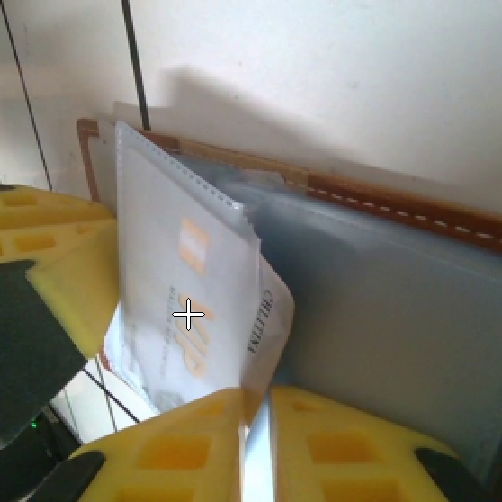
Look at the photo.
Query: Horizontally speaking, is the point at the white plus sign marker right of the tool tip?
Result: No.
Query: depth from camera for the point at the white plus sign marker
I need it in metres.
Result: Approximately 0.102 m.
